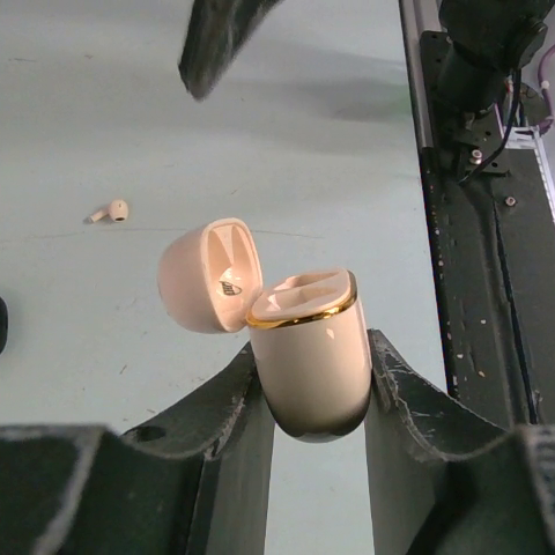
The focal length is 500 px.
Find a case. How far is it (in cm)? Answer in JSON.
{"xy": [310, 337], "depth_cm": 9.1}
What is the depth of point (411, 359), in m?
0.392
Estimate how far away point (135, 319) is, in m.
0.378
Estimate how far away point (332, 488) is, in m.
0.341
